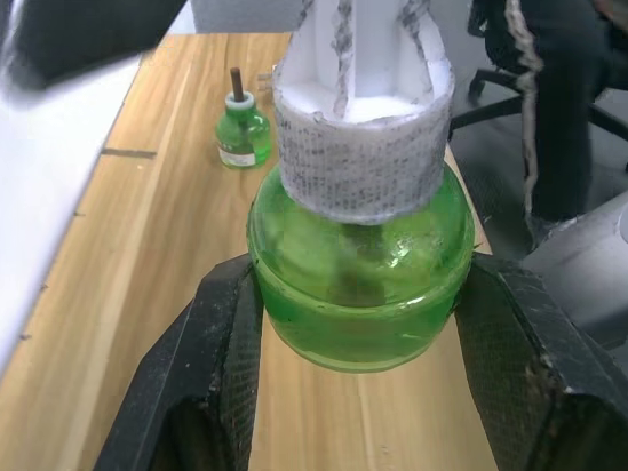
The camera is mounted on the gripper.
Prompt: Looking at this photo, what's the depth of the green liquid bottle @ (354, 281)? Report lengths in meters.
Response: 0.074 m or so.

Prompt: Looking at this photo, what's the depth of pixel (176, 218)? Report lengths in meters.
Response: 0.316 m or so.

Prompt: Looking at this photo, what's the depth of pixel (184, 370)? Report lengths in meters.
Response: 0.062 m or so.

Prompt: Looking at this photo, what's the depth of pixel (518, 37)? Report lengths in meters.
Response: 0.866 m or so.

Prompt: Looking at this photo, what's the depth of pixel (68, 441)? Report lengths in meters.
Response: 0.217 m or so.

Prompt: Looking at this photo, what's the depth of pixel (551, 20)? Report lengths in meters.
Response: 0.845 m or so.

